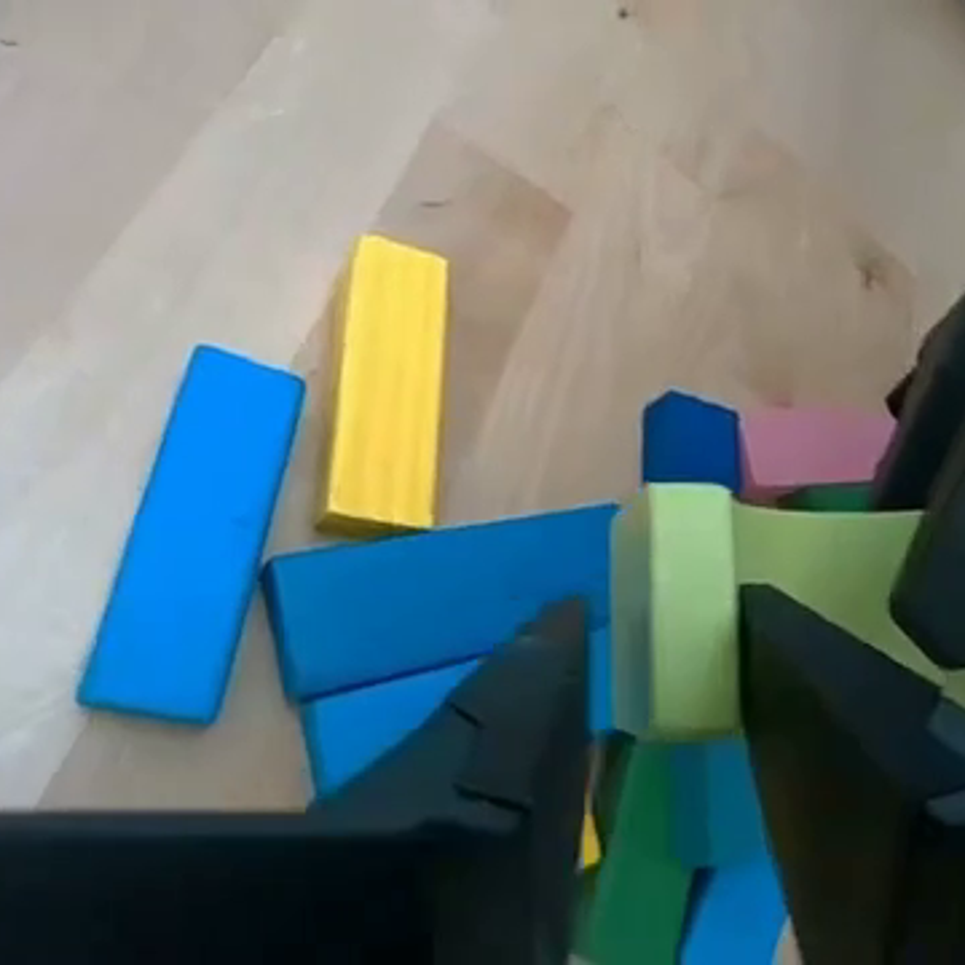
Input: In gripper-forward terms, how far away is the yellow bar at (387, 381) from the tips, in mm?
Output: 102 millimetres from the fingertips.
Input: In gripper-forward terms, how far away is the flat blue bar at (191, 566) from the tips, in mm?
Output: 56 millimetres from the fingertips.
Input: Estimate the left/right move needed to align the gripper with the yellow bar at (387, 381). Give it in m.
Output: Just about 0.053 metres left.
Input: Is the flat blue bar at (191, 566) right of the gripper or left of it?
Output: Left, judging by the image.
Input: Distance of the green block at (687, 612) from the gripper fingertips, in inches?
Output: approx 0.4 inches
